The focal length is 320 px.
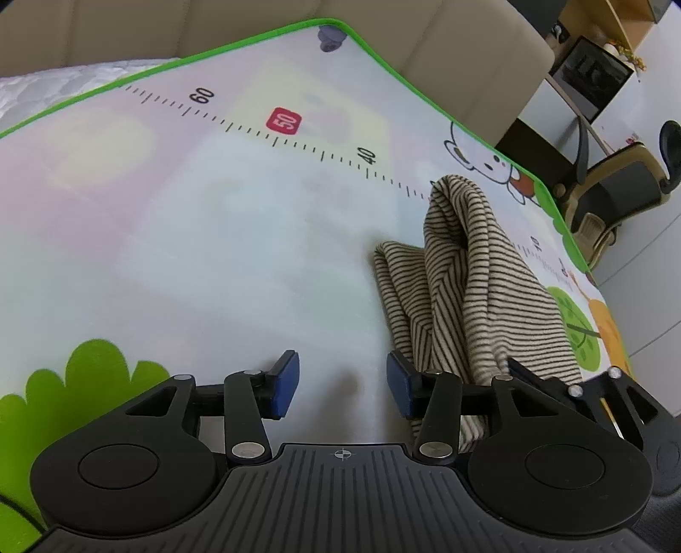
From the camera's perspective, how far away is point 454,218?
0.184 metres

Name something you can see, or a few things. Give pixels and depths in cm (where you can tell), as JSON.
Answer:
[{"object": "quilted white cover", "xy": [64, 81]}, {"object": "beige padded headboard", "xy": [425, 38], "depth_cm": 41.3}, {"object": "chair", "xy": [616, 187]}, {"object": "printed play mat", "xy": [212, 238], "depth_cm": 20.1}]

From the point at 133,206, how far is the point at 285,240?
0.375 ft

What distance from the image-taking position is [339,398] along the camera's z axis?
0.591 ft

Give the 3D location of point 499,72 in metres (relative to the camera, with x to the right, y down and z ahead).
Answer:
(0.325, -0.434, 0.487)

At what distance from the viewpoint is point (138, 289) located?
0.159 meters

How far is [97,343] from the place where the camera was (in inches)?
5.20

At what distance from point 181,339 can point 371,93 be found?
1.468 ft

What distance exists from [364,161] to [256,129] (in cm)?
12.4

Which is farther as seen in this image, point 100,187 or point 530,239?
point 530,239

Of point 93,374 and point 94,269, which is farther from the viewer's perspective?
point 94,269

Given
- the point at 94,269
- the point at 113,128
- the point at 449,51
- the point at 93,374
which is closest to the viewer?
the point at 93,374

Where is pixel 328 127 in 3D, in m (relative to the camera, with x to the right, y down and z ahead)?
(-0.015, -0.187, 0.349)

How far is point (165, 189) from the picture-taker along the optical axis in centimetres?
20.3

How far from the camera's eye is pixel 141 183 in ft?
0.639

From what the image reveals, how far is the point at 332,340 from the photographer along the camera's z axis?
198 mm

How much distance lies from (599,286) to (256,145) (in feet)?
4.842

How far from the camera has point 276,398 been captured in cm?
10.2
